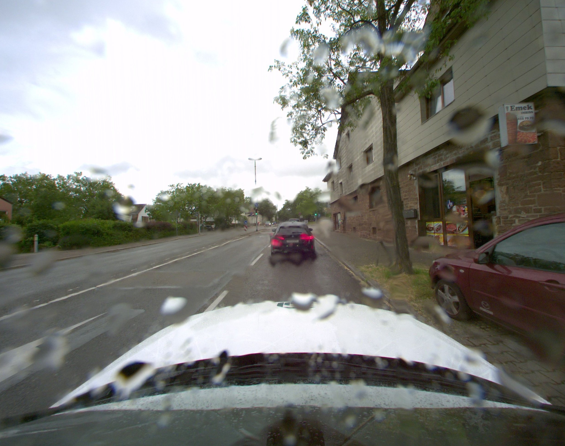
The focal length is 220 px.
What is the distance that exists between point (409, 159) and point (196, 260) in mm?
9538

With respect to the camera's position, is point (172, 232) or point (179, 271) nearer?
point (179, 271)

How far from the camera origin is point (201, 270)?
24.3ft

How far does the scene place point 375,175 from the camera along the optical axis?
12.3 meters

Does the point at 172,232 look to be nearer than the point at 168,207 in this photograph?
Yes

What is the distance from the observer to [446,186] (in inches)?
323

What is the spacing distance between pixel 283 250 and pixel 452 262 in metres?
6.20

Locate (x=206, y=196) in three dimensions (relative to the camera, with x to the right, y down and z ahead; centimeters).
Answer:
(-1920, -668, 5740)

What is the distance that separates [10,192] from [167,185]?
106ft

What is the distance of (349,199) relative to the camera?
18.8 metres

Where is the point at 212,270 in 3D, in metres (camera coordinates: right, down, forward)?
(-2.19, 1.48, 7.26)

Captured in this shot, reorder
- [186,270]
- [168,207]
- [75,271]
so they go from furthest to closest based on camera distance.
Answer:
1. [168,207]
2. [75,271]
3. [186,270]

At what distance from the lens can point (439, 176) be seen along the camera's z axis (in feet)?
25.6

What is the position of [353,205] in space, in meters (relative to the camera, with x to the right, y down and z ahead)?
(5.93, -1.47, 18.14)

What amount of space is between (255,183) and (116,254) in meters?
21.2

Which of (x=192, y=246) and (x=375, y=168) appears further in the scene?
(x=192, y=246)

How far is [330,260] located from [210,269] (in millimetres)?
4340

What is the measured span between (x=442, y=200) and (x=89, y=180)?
64500mm

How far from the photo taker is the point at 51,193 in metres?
35.6

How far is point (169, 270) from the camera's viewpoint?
7493mm

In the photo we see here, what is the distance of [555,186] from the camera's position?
4343 millimetres

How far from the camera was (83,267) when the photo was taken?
8712 millimetres

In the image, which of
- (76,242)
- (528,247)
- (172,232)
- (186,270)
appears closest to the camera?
(528,247)
